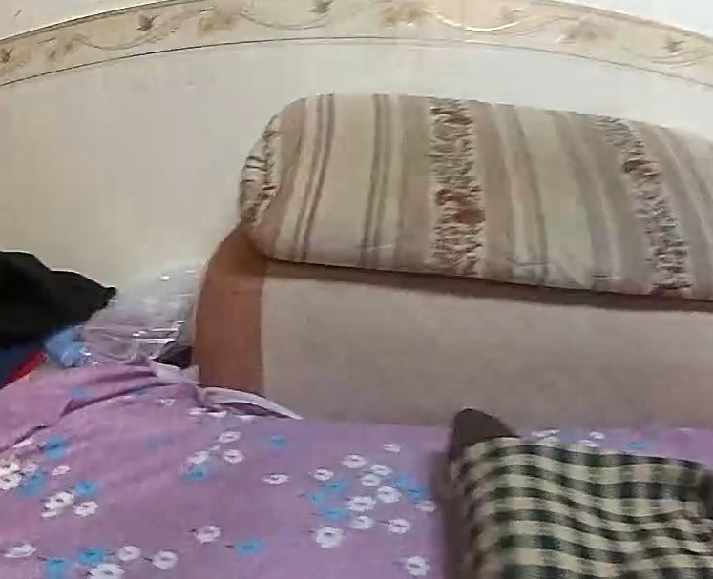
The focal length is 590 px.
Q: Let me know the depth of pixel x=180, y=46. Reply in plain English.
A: Pixel x=180, y=46 sits about 0.950 m away.
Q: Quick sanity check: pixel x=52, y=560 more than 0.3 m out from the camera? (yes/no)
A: yes
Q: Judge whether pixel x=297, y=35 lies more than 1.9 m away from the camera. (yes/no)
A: no
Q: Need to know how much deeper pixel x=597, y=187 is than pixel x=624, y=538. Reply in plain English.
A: By about 0.395 m.
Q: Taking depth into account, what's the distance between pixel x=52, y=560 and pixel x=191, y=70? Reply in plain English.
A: Roughly 0.842 m in a straight line.
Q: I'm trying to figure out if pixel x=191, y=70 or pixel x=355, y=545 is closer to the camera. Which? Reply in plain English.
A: That's pixel x=355, y=545.
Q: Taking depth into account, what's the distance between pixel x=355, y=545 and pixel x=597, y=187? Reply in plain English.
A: About 0.569 m apart.
